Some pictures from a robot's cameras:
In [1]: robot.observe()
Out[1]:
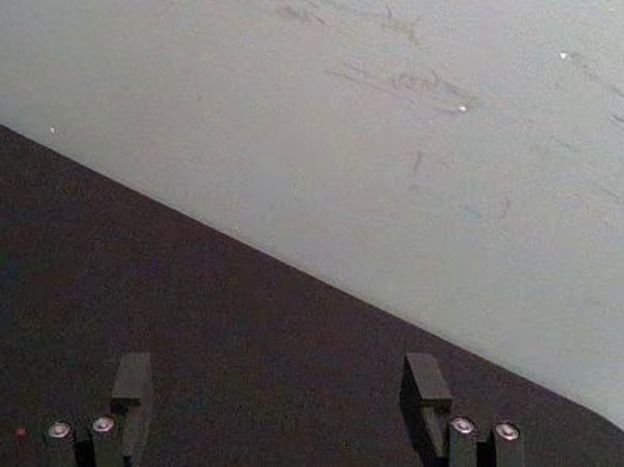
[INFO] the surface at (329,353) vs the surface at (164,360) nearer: The surface at (164,360)
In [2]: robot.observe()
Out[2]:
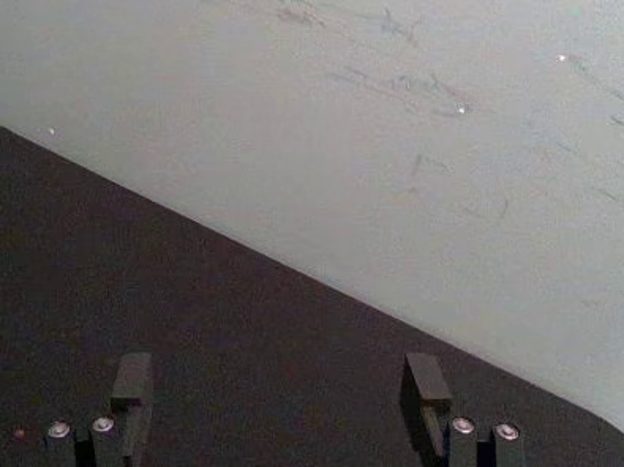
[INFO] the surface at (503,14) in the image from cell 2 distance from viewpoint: 36.3 centimeters
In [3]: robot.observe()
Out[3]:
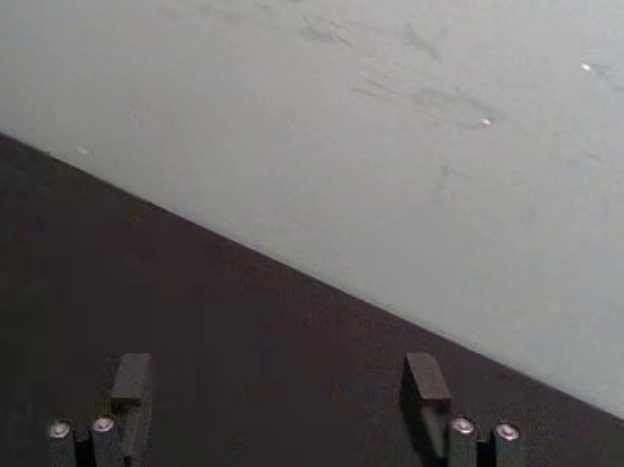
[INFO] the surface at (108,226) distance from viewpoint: 41.7 centimeters
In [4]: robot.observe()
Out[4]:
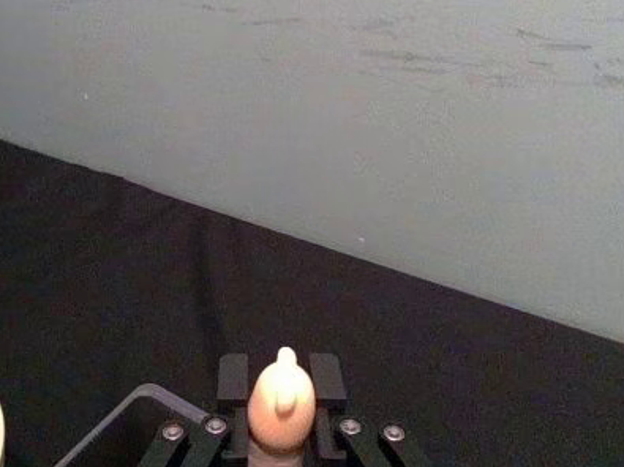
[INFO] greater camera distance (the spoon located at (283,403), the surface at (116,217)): The surface at (116,217)
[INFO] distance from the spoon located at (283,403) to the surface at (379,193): 32.8 centimeters
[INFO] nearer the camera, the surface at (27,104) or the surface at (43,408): The surface at (43,408)
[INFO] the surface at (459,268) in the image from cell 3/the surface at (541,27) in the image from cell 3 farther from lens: The surface at (459,268) in the image from cell 3
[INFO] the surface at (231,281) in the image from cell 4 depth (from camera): 45.1 centimeters
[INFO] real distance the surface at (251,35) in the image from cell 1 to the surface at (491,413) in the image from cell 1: 28.1 centimeters
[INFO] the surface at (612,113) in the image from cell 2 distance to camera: 37.8 centimeters
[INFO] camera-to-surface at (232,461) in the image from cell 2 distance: 30.5 centimeters
